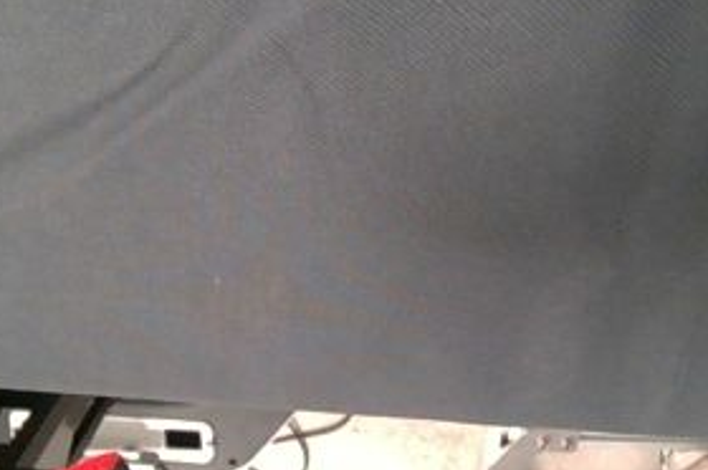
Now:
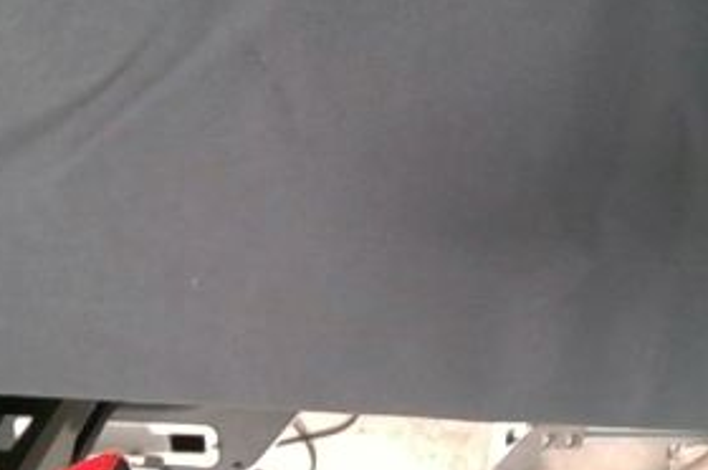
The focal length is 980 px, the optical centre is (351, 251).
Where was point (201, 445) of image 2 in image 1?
[196, 442]
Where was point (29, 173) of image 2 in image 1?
[54, 168]
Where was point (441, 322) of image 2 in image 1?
[462, 325]
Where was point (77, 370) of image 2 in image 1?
[95, 366]
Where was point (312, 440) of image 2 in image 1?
[305, 439]
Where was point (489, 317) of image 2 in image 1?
[511, 321]
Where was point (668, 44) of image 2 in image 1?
[701, 53]
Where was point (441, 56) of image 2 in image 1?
[473, 61]
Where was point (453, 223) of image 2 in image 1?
[479, 227]
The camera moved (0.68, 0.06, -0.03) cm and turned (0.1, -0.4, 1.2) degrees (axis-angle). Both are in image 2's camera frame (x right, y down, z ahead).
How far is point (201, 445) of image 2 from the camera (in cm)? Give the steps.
Same point in image 1: (196, 442)
Lens distortion: small
Without the rotation = (196, 442) rotated by (-0.1, 0.4, -1.2) degrees = (207, 447)
Shift in x = 207 − 201 = 6 px, too small to triangulate
Depth ≈ 107.3 cm
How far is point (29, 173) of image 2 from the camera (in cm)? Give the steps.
Same point in image 1: (54, 168)
Lens distortion: small
Without the rotation = (54, 168) rotated by (-0.1, 0.4, -1.2) degrees = (60, 176)
Shift in x = 60 − 29 = 31 px
Pixels from centre = 60 − 351 = -291 px
Depth = (focal length × move right − pixels from centre × move ahead) / shift = (980 × 0.68 − (-291) × (-0.03)) / 31 = (666.4 − 8.73) / 31 = 657.67 / 31 = 21.2 cm
